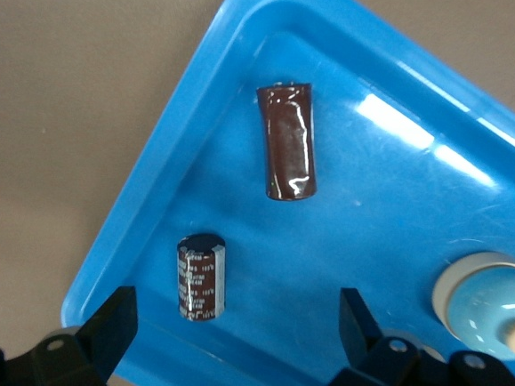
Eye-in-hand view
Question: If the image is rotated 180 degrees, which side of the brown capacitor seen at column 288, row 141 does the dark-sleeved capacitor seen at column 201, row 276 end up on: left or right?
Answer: right

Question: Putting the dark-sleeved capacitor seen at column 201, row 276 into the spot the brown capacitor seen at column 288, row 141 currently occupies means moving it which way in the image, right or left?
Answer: right

